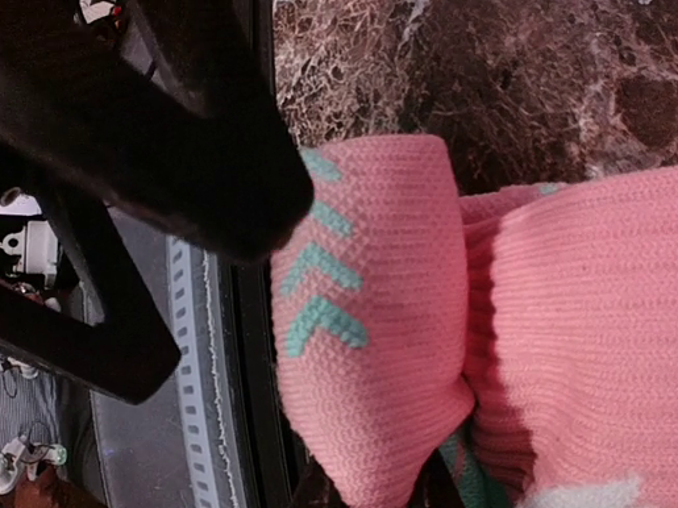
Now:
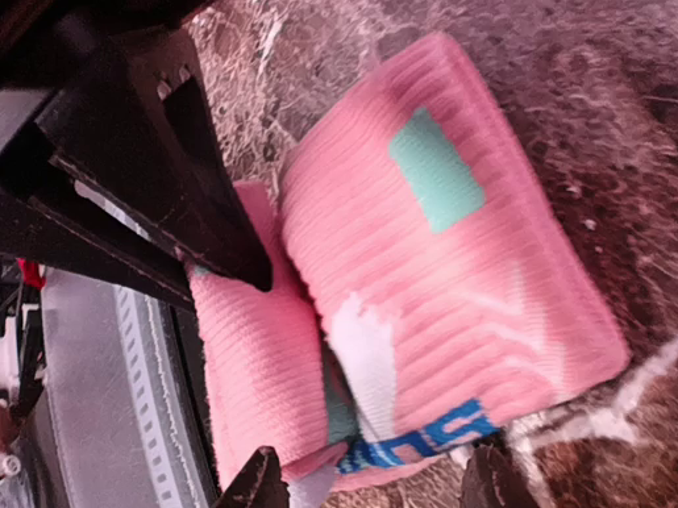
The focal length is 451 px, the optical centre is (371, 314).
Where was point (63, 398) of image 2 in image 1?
hidden
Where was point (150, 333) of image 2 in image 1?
[205, 318]
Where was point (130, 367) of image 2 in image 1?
[177, 337]
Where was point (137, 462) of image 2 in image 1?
[172, 434]
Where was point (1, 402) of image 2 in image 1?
[36, 287]
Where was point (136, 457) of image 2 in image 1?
[172, 429]
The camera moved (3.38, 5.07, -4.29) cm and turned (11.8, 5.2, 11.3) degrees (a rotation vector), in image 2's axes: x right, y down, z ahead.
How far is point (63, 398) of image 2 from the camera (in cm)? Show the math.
Match in image 1: hidden, so can't triangulate
Depth by eye ~ 44.3 cm
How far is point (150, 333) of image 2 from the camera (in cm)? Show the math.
Match in image 1: (205, 318)
Lens distortion: too large to triangulate
Depth by eye ~ 24.0 cm
